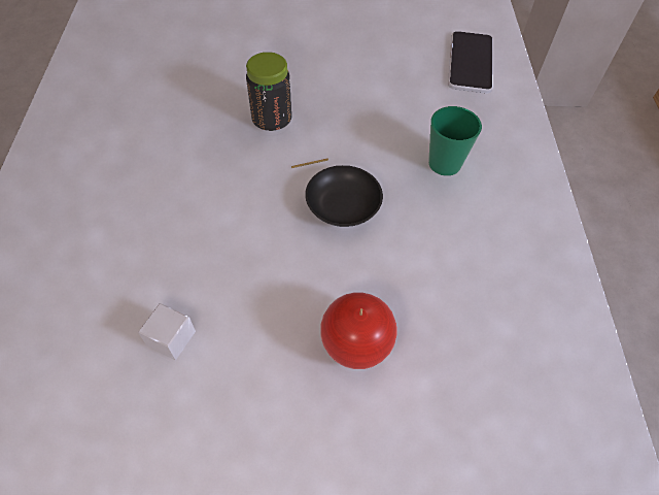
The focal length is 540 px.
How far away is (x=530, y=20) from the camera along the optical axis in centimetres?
212.4

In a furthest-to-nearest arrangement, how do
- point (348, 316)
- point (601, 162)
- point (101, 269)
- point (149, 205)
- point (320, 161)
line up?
point (601, 162), point (320, 161), point (149, 205), point (101, 269), point (348, 316)

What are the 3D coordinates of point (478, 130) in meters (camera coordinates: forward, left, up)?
(0.702, -0.195, 0.153)

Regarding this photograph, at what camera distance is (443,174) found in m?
0.752

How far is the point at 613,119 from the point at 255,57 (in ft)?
6.180

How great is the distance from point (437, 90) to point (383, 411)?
524 millimetres

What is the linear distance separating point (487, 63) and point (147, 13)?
59.9 centimetres

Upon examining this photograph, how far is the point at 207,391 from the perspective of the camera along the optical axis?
577mm

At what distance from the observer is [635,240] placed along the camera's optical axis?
180.8cm

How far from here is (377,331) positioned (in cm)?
54.3

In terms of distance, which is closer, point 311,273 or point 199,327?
point 199,327

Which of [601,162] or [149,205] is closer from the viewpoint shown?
[149,205]

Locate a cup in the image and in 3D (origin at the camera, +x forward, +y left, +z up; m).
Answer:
(456, 128), at (0.742, -0.176, 0.165)

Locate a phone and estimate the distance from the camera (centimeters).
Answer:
[471,62], 88.1 centimeters

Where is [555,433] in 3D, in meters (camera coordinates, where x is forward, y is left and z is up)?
(0.558, -0.236, -0.194)

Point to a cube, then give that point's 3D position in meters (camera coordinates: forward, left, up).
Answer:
(167, 331), at (0.573, 0.173, -0.090)

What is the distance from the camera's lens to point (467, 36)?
3.015 feet

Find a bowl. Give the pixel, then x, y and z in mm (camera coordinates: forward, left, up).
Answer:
[344, 196], at (725, -20, 69)

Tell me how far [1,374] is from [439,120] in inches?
24.08

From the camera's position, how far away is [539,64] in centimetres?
203.7

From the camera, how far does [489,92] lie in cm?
84.9
